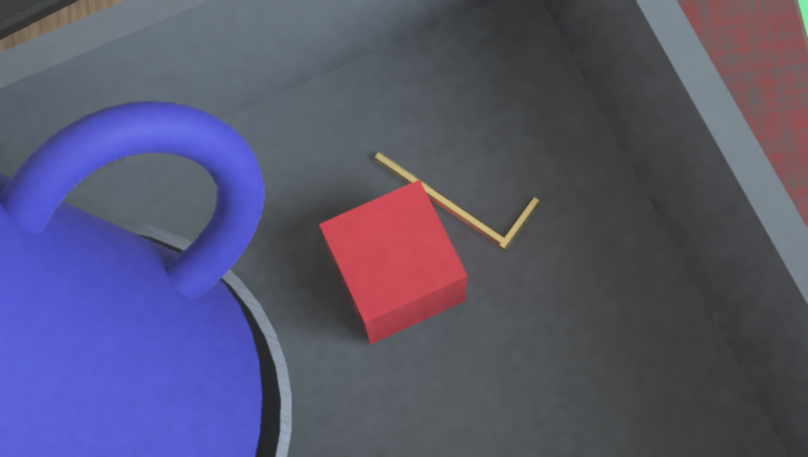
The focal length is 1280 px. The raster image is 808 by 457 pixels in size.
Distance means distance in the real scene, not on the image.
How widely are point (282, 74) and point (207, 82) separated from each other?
0.087ft

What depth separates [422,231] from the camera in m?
0.345

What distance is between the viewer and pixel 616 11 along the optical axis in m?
0.335

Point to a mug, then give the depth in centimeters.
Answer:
(126,302), 25.6 centimeters

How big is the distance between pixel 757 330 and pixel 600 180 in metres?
0.069

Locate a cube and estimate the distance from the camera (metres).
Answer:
[394, 261], 0.343 metres

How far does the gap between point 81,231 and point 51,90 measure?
8.1 cm

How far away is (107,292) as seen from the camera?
0.826 feet

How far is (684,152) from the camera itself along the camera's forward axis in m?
0.331

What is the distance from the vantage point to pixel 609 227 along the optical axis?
0.376m

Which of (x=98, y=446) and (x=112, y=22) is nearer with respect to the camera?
(x=98, y=446)

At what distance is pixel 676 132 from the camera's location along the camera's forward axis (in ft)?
1.083

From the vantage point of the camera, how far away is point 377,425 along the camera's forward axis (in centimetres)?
36.1

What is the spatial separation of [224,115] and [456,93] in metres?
0.071

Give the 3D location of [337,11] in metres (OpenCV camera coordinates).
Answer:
(-0.019, -0.061, 0.357)

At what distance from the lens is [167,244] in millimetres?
336

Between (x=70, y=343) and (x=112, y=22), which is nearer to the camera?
(x=70, y=343)

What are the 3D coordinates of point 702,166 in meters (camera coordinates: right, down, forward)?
(0.076, -0.016, 0.322)

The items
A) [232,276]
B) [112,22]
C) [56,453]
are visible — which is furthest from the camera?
[232,276]
